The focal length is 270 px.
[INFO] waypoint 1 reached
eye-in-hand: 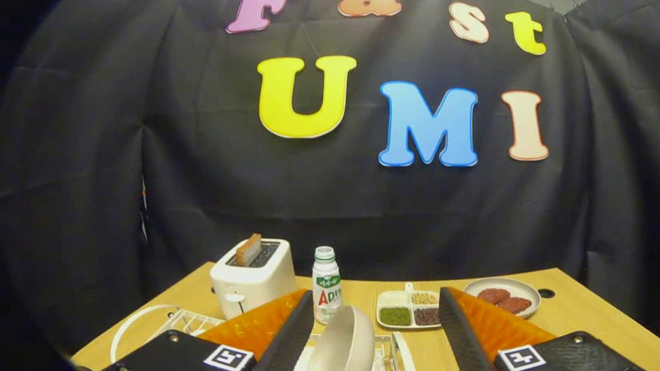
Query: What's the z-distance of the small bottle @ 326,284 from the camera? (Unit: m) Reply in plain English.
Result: The estimated depth of the small bottle @ 326,284 from the camera is 0.395 meters.
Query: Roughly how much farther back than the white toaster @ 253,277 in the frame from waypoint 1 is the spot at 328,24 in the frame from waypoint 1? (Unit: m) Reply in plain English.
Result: The depth gap between the white toaster @ 253,277 in the frame from waypoint 1 and the farther spot at 328,24 in the frame from waypoint 1 is 0.421 meters.
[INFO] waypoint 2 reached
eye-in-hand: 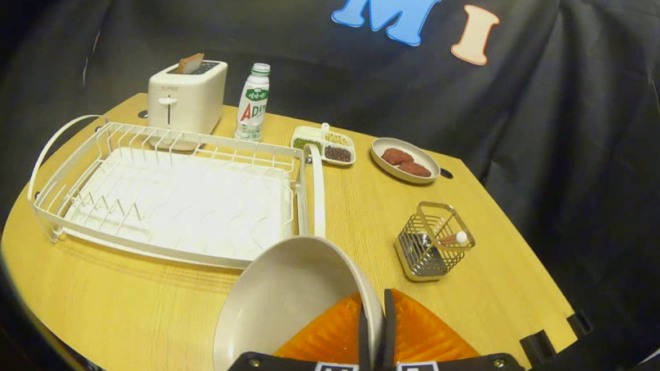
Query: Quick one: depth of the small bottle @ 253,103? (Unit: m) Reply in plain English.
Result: Judging by eye, the small bottle @ 253,103 is 0.450 meters from the camera.
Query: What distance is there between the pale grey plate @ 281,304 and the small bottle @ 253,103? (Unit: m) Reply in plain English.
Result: Between the pale grey plate @ 281,304 and the small bottle @ 253,103, the distance is 0.388 meters.
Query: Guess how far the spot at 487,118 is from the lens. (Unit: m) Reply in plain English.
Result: From the viewpoint of this photo, the spot at 487,118 is 0.935 meters away.
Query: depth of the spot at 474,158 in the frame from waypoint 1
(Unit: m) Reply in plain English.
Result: In camera coordinates, the spot at 474,158 in the frame from waypoint 1 has a depth of 0.742 meters.
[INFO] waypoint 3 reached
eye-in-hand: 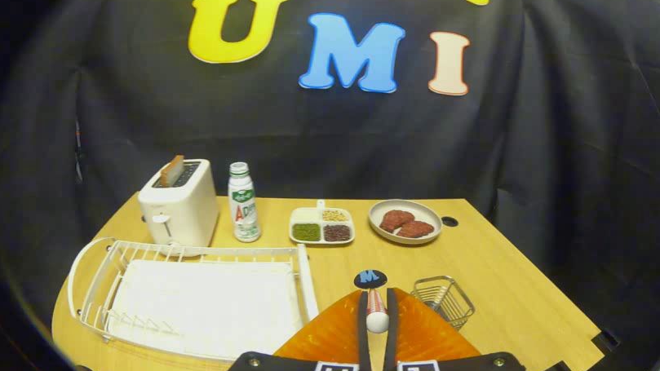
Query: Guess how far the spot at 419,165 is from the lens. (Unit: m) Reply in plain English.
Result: Seen from the camera, the spot at 419,165 lies at a depth of 0.931 meters.
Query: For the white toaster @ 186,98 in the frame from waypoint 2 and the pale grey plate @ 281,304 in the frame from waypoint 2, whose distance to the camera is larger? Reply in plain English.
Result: Between the white toaster @ 186,98 in the frame from waypoint 2 and the pale grey plate @ 281,304 in the frame from waypoint 2, the more distant from the lens is the white toaster.
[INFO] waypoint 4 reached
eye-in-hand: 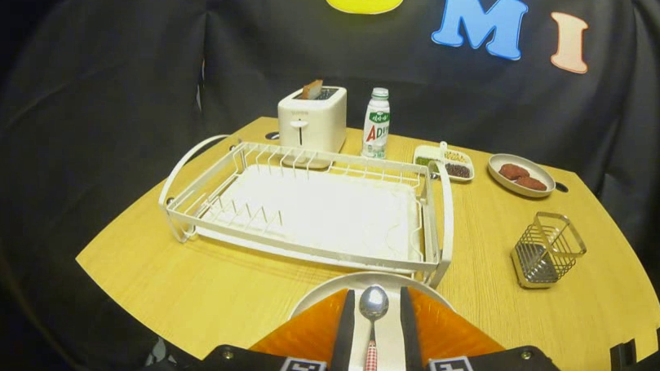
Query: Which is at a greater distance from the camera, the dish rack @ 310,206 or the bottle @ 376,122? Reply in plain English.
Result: Between the bottle @ 376,122 and the dish rack @ 310,206, the one that lies farther from the camera is the bottle.
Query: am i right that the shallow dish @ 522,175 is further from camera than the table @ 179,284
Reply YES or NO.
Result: YES
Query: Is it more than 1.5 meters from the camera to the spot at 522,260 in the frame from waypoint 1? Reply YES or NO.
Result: NO
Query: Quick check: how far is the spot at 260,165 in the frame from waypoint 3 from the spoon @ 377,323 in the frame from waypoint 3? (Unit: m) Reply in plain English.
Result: Measured in 3D, the distance from the spot at 260,165 in the frame from waypoint 3 to the spoon @ 377,323 in the frame from waypoint 3 is 0.778 meters.
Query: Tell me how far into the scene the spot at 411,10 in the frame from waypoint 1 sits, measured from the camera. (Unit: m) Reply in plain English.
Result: The spot at 411,10 in the frame from waypoint 1 is at a depth of 0.761 meters.
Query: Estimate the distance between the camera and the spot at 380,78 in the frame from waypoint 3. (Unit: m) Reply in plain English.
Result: The scene depth at the spot at 380,78 in the frame from waypoint 3 is 0.815 meters.
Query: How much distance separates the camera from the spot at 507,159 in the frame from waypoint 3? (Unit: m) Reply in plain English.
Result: The spot at 507,159 in the frame from waypoint 3 is at a depth of 0.960 meters.
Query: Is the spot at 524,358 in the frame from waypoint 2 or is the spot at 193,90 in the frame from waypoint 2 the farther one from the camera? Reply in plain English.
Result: Ranking the spot at 524,358 in the frame from waypoint 2 and the spot at 193,90 in the frame from waypoint 2 by depth, the farther comes out as the spot at 193,90 in the frame from waypoint 2.
